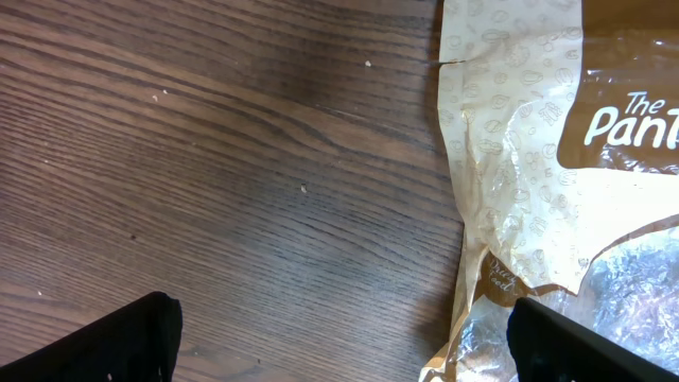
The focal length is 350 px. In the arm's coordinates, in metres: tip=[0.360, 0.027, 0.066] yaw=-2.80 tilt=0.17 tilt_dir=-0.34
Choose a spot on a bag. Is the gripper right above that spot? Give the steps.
Bag: at (559, 94)
Spot straight below the gripper: (359, 211)
Gap right in the picture ≈ 0.066 m
Gap up in the picture ≈ 0.056 m
Picture right, in the arm's axes = (cos(yaw), sin(yaw)) = (cos(-2.80), sin(-2.80)) = (-0.942, -0.335)
Picture up, in the arm's axes = (-sin(yaw), cos(yaw)) = (0.335, -0.942)
Move = gap right · picture right + gap up · picture up = 0.066 · (-0.942, -0.335) + 0.056 · (0.335, -0.942) = (-0.043, -0.075) m
Target = tip + move = (0.360, 0.027) + (-0.043, -0.075) = (0.317, -0.048) m
Length of the move = √((-0.043)² + (-0.075)²) = 0.086 m
Lined up (within 0.02 m)? 0.086 ≥ 0.02, so no
